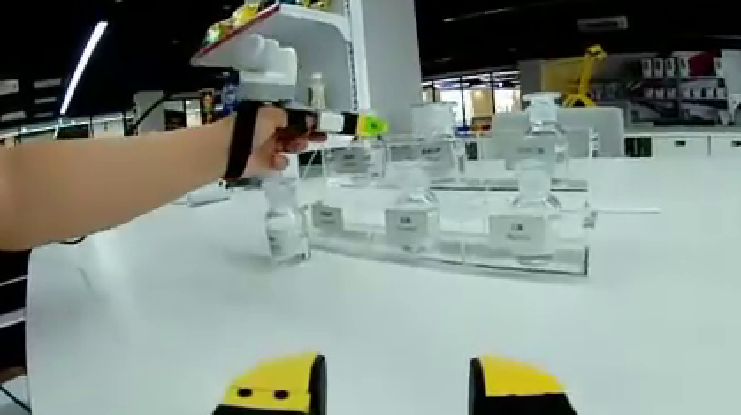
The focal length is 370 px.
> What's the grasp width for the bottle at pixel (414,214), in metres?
0.048m
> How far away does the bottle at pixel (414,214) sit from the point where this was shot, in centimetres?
36.3cm
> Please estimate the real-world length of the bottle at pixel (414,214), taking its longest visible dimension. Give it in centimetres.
9.1cm
